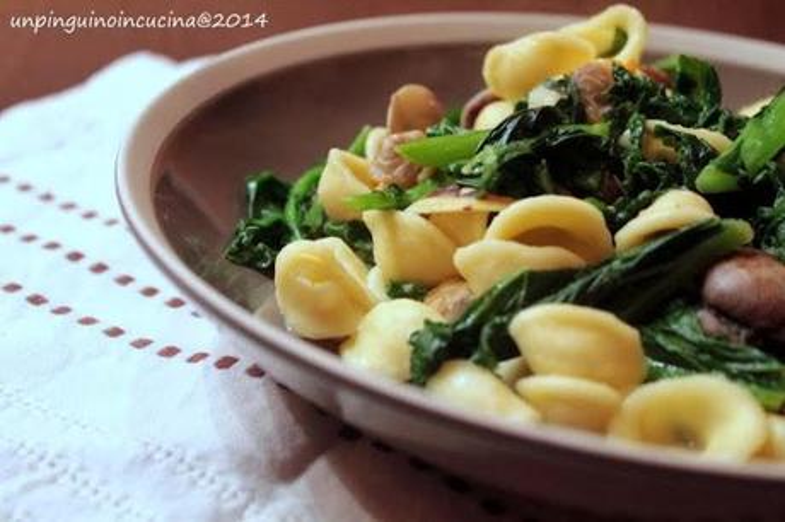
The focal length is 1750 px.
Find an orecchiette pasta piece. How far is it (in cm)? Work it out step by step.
Location: (693, 417)
Edges: (620, 410), (767, 425)
Span in pixels = √((767 − 620)² + (425 − 410)²) = 148 px
Real span ≈ 2.2 cm
Depth = focal length × real span / span in pixels = 1750 × 2.2 / 148 = 26.0 cm
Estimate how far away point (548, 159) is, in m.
0.31
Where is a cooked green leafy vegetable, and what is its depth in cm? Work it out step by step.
Location: (577, 289)
Edges: (413, 353), (748, 234)
Span in pixels = √((748 − 413)² + (353 − 234)²) = 356 px
Real span ≈ 5.7 cm
Depth = focal length × real span / span in pixels = 1750 × 5.7 / 356 = 28.0 cm
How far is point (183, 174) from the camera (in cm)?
32.9
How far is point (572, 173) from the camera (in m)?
0.31
